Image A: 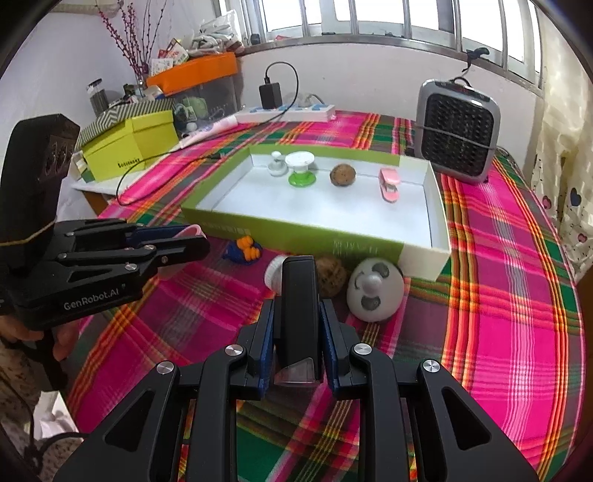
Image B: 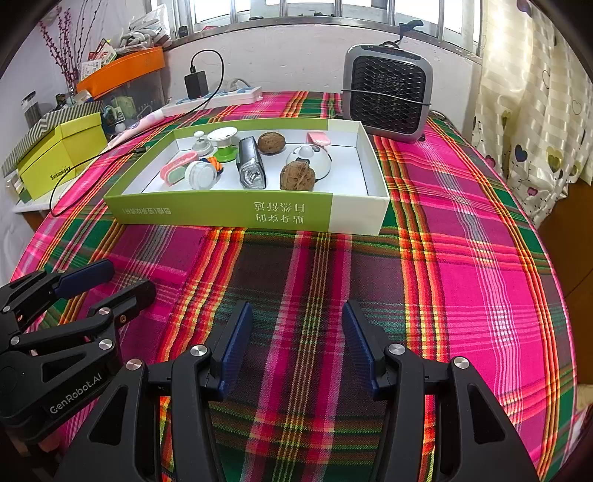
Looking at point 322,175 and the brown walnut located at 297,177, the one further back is point 322,175.
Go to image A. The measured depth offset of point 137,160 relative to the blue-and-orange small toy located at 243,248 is 20.9 centimeters.
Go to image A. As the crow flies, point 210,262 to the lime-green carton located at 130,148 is 41.3 centimeters.
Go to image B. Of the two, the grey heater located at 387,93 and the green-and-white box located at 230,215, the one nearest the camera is the green-and-white box.
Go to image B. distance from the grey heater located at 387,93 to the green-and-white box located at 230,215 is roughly 24.2 centimeters
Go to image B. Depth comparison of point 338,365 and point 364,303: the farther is point 364,303.
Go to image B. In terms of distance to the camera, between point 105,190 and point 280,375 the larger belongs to point 105,190.
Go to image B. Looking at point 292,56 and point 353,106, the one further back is point 292,56.
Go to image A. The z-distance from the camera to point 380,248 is 15.2 centimeters.
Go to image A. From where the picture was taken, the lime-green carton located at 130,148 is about 37.5 centimeters away.
